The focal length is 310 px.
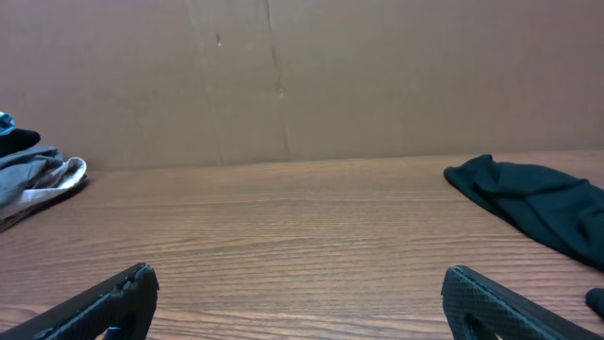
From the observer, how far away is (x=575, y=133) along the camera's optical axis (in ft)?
1.913

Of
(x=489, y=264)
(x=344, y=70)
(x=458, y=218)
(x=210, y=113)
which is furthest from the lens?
(x=210, y=113)

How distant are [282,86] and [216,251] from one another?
0.340 m

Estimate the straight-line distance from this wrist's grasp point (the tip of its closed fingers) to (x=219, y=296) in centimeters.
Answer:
27.8

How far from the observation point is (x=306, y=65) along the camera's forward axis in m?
0.577

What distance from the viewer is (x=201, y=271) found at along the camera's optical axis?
37.3 centimetres

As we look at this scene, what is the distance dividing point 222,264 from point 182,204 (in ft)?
0.637

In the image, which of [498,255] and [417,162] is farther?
[417,162]

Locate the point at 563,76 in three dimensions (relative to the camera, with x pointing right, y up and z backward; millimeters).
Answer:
(475, 166, -544)

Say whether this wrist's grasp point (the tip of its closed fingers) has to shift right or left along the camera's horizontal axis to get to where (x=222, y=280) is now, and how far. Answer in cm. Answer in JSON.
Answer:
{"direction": "left", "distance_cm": 9.0}

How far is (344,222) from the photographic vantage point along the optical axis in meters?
0.436

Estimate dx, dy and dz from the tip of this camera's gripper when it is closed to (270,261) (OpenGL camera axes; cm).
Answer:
(-3.5, -8.0, -28.4)

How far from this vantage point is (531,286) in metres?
0.306

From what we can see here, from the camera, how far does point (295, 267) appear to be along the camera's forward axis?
364 millimetres

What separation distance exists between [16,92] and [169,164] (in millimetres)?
349

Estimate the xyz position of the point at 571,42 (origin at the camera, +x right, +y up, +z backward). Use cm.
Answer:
(46.8, 21.6, -52.2)

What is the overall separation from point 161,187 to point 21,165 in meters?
0.232

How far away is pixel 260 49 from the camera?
57.1cm

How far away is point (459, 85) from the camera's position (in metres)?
0.567

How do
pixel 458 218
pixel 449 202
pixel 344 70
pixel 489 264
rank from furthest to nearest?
pixel 344 70, pixel 449 202, pixel 458 218, pixel 489 264

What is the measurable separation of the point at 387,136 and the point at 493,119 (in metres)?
0.201

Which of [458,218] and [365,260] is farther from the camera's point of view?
[458,218]

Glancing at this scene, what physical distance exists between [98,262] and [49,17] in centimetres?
48.9

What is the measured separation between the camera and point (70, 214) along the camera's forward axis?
0.536 metres

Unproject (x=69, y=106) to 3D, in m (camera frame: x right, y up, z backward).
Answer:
(-0.494, 0.134, -0.651)

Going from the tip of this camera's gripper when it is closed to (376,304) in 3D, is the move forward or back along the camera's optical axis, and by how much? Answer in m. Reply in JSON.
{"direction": "forward", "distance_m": 0.211}

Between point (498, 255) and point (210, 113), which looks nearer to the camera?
point (498, 255)
